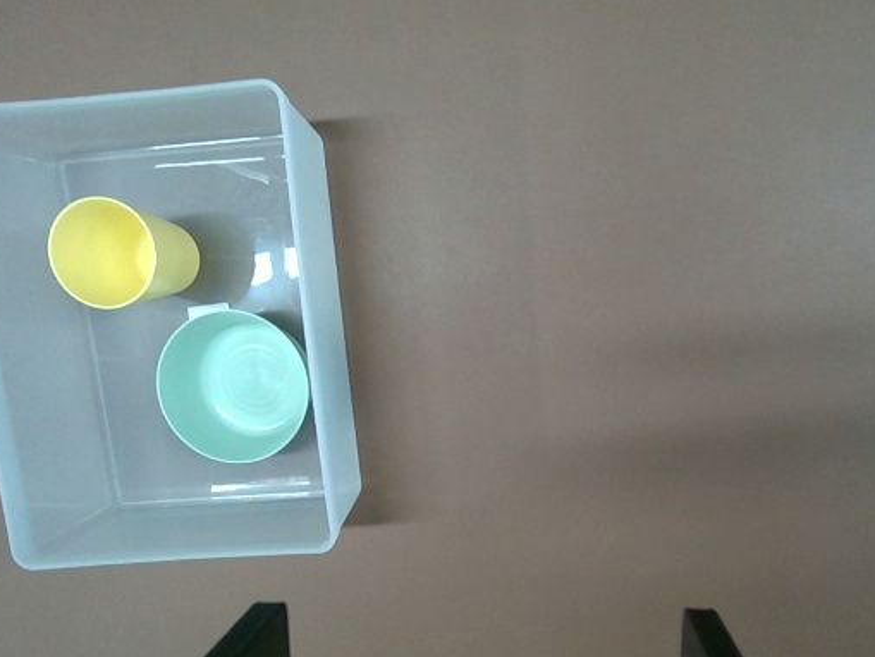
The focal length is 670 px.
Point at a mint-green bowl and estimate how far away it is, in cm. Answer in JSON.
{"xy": [231, 386], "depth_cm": 55.5}
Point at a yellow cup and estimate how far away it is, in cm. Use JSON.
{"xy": [119, 255], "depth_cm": 50.9}
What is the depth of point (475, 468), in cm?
56.3
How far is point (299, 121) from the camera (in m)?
0.464
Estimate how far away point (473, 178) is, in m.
0.528
